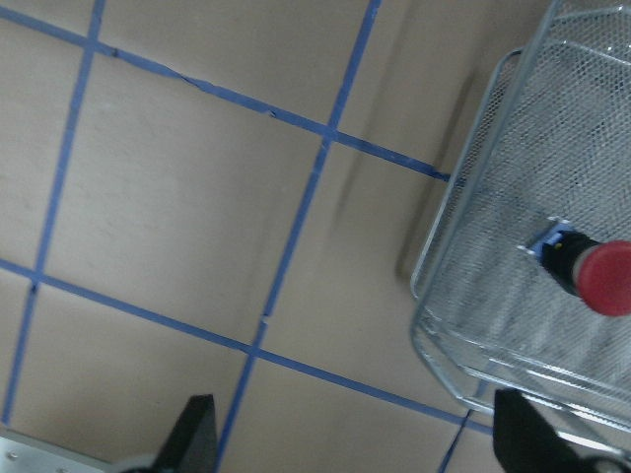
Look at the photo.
Operator: How far back from the lens is the spot at pixel column 1, row 304? I need it in m. Just the number.
Robot: 0.488
Operator: I'm trying to figure out if the spot at pixel column 236, row 119 or the spot at pixel column 363, row 439 is closer to the camera. Which?
Robot: spot at pixel column 236, row 119
Operator: Range to the spot at pixel column 27, row 324? I need it in m. Just the number.
Robot: 0.491
Operator: What's the distance from my viewpoint to the spot at pixel column 234, row 415? I need it in m. Just the number.
Robot: 0.506
